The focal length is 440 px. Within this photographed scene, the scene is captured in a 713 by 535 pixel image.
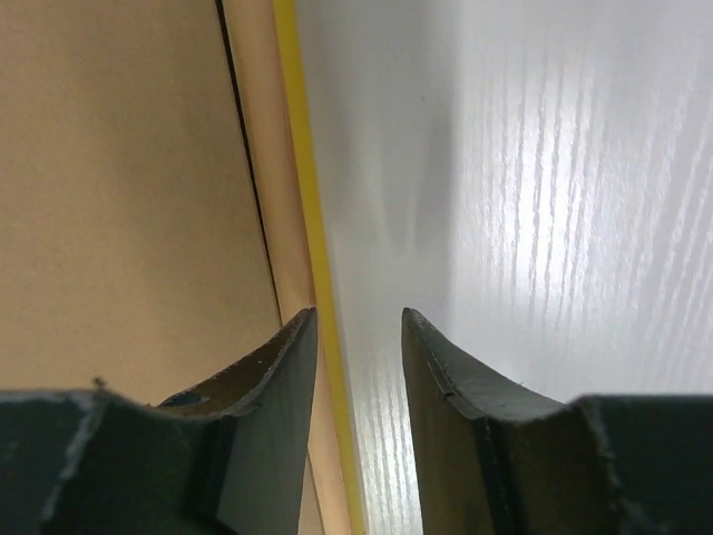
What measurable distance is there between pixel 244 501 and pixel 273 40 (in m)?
0.130

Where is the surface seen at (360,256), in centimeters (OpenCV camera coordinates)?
(0.1, -0.3, 17.9)

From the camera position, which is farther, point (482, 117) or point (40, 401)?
point (482, 117)

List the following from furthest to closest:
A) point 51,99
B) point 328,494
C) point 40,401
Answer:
1. point 328,494
2. point 51,99
3. point 40,401

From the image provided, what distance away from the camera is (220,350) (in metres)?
0.181

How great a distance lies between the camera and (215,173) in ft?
0.513

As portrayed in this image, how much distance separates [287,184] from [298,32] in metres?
0.052

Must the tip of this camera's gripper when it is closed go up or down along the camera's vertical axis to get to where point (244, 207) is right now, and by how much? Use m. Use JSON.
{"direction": "up", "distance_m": 0.038}

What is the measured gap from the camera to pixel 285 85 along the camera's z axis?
0.145 metres

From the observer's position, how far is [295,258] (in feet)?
0.544

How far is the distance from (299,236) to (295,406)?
0.075 meters

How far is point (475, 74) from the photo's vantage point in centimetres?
14.8

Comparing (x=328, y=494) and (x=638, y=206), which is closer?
(x=638, y=206)

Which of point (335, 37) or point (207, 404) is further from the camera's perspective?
point (335, 37)

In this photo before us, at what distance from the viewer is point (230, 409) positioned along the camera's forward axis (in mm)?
68

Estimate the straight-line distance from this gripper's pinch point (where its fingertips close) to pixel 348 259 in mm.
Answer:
36

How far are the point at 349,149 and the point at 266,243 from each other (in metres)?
0.047

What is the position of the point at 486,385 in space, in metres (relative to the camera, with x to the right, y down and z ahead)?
(0.024, 0.023, 0.083)

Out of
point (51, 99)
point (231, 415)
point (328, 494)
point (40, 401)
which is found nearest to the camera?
point (40, 401)

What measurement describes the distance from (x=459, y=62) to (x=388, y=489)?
20.1cm

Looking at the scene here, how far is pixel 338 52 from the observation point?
0.501 ft

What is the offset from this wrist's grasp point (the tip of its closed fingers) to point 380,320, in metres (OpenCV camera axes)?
(0.010, 0.007, 0.039)

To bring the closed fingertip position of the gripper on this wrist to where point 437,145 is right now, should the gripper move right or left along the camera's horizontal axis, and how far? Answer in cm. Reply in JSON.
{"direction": "right", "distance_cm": 2.9}

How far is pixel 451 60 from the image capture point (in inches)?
5.81

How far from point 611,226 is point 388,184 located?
0.272ft

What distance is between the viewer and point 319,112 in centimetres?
16.0

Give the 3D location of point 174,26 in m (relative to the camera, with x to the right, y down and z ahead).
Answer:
(-0.059, -0.076, 0.139)
